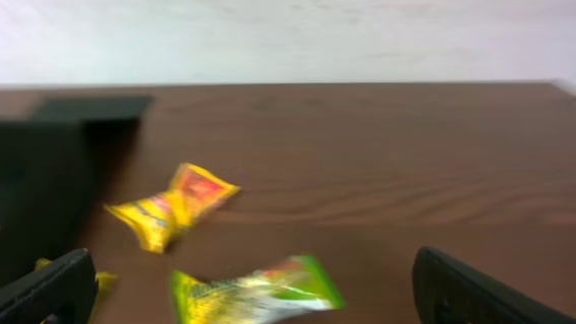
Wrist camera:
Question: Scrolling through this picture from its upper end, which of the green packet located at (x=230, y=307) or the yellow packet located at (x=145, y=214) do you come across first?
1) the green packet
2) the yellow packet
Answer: 2) the yellow packet

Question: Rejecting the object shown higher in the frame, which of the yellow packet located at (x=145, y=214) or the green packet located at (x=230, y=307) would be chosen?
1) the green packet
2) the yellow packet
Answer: 1) the green packet

